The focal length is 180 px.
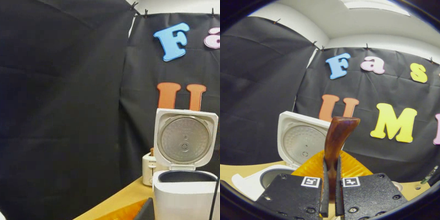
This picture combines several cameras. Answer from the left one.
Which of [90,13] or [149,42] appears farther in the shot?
[149,42]

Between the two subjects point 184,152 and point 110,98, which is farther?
point 110,98

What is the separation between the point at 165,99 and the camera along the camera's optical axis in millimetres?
1012

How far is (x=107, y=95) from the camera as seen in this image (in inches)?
41.64

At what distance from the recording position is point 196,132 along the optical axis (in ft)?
1.764

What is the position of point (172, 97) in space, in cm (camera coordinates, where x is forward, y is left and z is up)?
(99.4, -36.9, 8.8)

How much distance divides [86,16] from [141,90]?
664 mm

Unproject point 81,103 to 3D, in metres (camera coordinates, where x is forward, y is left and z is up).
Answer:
(0.956, 0.164, 0.044)

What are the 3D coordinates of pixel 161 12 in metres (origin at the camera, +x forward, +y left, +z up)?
(1.184, -0.294, 0.902)

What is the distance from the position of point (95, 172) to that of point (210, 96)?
84.7cm

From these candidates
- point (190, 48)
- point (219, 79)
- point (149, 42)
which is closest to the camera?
point (219, 79)

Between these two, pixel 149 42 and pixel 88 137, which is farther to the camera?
pixel 149 42

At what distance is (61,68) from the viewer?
2.874 ft

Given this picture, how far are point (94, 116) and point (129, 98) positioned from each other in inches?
10.48

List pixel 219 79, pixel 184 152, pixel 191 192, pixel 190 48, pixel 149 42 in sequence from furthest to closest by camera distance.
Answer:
pixel 149 42
pixel 190 48
pixel 219 79
pixel 184 152
pixel 191 192

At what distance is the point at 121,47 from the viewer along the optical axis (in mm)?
1123

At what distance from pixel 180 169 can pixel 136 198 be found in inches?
8.55

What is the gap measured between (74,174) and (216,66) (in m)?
1.103

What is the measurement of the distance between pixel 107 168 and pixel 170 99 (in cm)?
61.3

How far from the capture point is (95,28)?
0.978 metres

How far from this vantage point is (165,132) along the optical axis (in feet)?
1.877

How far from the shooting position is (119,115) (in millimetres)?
1115

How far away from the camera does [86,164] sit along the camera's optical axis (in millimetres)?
945
